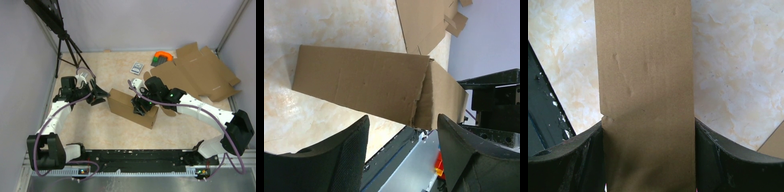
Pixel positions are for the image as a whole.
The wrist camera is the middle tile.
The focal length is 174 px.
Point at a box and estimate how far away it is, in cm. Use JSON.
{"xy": [359, 86], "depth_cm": 17.3}
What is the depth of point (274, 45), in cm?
19.8
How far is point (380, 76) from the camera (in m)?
0.162
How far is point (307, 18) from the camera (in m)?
0.224
